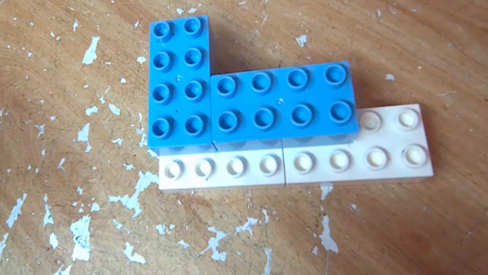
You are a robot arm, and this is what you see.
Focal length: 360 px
From which side of the photo should a sideways-moving cover start so that the blue brick @ (296, 102) stays visible longer than the white lego brick @ (388, 151), left or right?
A. right
B. left
Answer:
A. right
If someone accidentally deleted half the image and the white lego brick @ (388, 151) vanished, which half went, left or right?
A. left
B. right
Answer:
B. right
